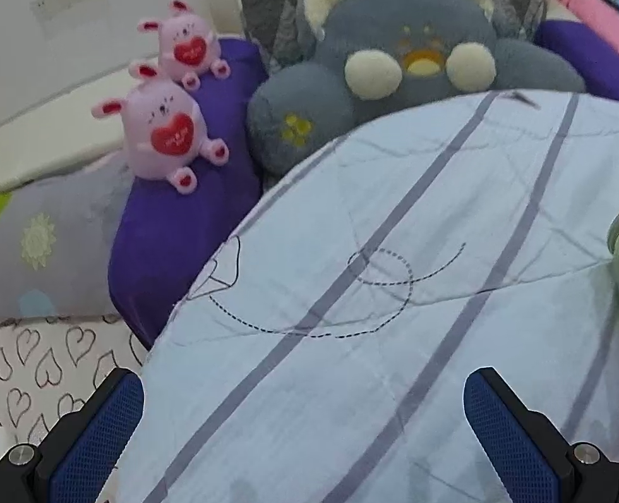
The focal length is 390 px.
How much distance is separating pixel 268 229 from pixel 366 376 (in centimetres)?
9.9

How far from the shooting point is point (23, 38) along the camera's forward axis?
31.72 inches

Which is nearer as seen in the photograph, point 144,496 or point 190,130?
point 144,496

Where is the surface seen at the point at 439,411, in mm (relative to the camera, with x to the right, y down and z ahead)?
(55, 66, 146)

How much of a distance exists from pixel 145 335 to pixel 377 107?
51.0 cm

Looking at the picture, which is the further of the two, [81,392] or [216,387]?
[81,392]

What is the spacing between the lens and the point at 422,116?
25.0cm

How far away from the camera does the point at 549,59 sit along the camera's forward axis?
1.768 feet

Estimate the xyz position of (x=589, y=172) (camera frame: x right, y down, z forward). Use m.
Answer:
(0.181, -0.052, 0.201)

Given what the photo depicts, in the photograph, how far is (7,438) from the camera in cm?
55.7

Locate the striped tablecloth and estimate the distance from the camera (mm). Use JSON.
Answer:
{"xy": [373, 287], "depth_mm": 184}

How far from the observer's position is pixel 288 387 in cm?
16.3

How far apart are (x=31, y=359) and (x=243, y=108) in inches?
27.60

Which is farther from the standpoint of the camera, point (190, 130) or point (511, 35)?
point (511, 35)

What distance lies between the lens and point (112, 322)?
70.0 centimetres

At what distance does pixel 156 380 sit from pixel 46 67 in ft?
4.009

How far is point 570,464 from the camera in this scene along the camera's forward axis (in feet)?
0.195

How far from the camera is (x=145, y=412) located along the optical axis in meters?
0.168
